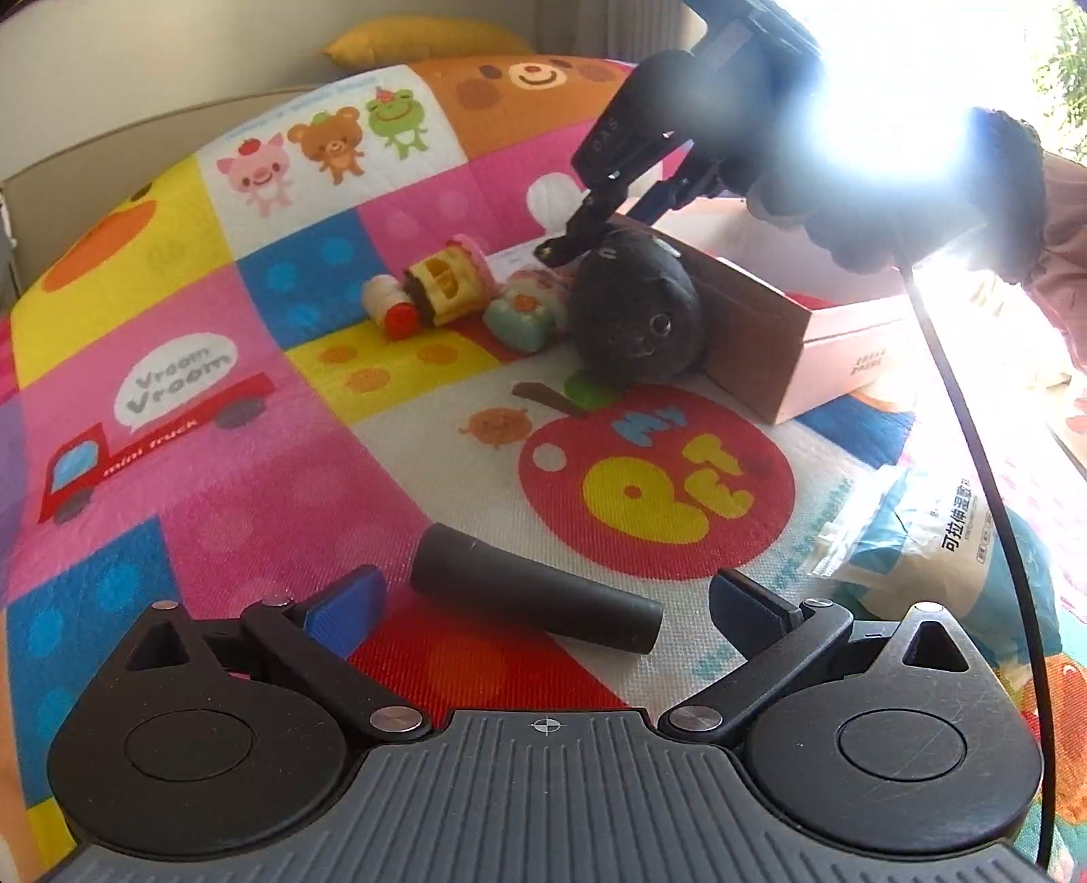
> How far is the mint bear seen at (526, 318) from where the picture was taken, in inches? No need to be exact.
11
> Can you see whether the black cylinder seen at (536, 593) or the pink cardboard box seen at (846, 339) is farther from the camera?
pink cardboard box
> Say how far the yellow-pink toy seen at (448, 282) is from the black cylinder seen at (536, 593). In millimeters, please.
226
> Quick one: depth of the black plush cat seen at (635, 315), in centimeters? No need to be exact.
25
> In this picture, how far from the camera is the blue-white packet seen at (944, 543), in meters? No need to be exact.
0.14
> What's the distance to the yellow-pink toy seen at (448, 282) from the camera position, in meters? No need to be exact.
0.30
